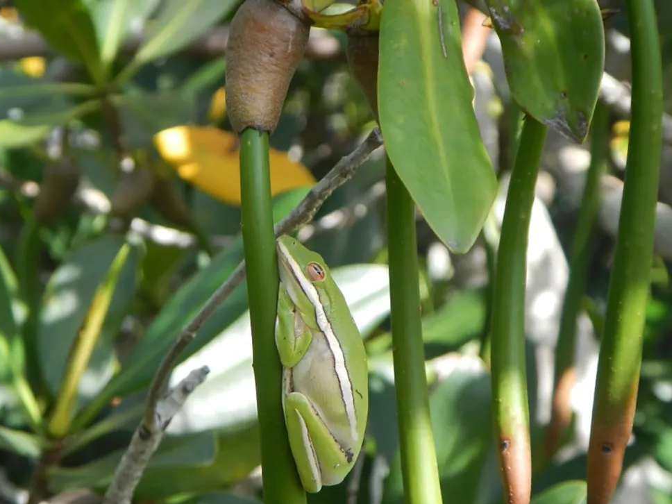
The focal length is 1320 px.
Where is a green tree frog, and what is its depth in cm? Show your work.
Location: (318, 368)
Endpoints: (300, 243), (333, 483)
Span in pixels = sqrt((333 - 300)^2 + (483 - 243)^2) = 242 px
Physical span: about 4.6 cm
Distance from the camera = focal length * physical span / span in pixels = 1320 * 4.6 / 242 = 25.1 cm
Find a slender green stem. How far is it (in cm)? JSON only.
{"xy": [513, 330], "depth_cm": 23.5}
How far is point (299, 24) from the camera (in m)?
0.231
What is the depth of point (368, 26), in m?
0.235
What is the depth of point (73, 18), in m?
0.496
